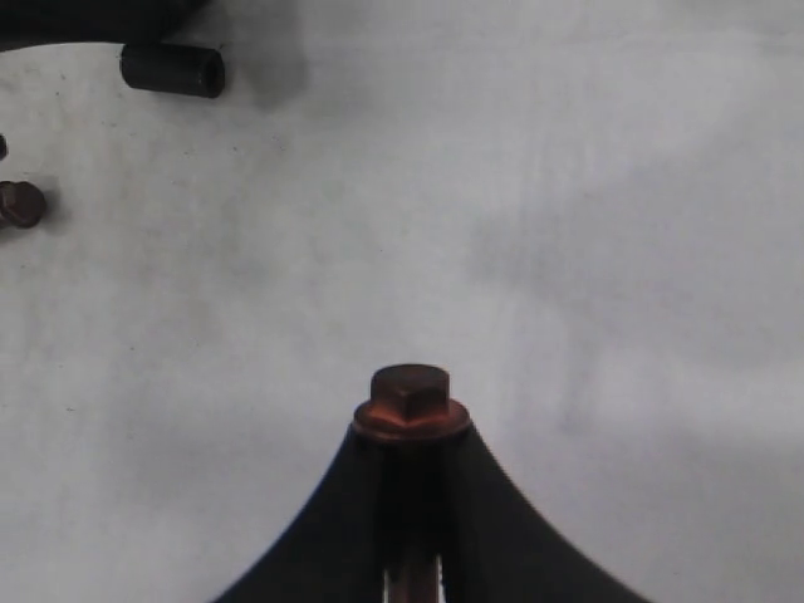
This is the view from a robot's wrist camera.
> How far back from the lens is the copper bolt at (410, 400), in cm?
9.7
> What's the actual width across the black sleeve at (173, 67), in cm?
1.7
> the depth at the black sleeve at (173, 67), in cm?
22.3
